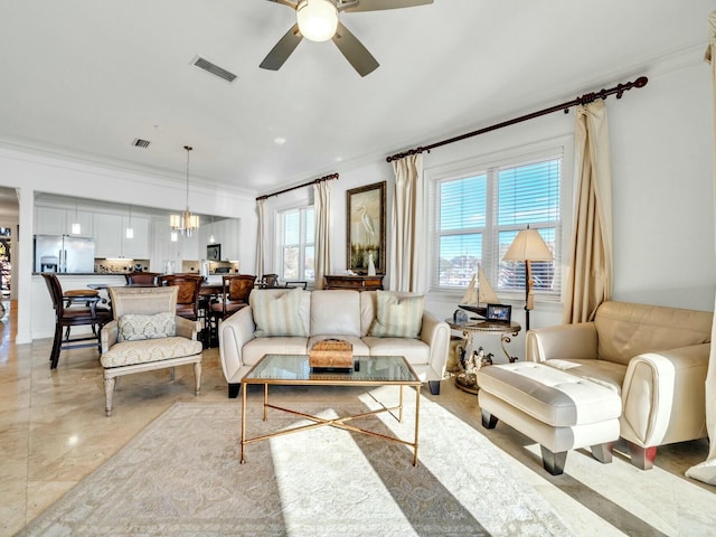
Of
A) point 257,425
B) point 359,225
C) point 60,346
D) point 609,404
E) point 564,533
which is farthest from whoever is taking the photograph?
point 359,225

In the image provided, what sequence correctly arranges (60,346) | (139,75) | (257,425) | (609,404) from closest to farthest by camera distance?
(609,404) → (257,425) → (139,75) → (60,346)

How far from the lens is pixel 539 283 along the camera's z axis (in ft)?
11.2

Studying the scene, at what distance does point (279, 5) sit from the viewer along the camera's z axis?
2.16 metres

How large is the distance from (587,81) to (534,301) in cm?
206

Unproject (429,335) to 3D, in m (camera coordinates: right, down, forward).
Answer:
(0.64, 0.60, 2.98)

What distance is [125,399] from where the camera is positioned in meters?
2.74

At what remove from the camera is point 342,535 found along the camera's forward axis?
1.35 metres

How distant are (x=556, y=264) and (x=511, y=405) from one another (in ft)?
6.20

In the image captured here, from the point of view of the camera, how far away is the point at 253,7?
7.08ft

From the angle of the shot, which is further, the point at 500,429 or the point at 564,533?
the point at 500,429

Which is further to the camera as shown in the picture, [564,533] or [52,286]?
[52,286]

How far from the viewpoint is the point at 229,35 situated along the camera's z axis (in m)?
2.43

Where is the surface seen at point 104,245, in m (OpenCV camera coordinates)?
(-5.49, -0.50, 7.20)

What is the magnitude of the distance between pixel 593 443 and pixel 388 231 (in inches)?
131

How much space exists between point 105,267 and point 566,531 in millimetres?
9134

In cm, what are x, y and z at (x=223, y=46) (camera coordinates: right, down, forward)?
(-104, -171, 255)

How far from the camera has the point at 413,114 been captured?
3.69 m

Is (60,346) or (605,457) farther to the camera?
(60,346)

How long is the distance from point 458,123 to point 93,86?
3726 millimetres

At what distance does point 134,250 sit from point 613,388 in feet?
28.7

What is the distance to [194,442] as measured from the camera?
2049mm

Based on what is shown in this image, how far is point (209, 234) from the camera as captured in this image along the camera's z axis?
813cm
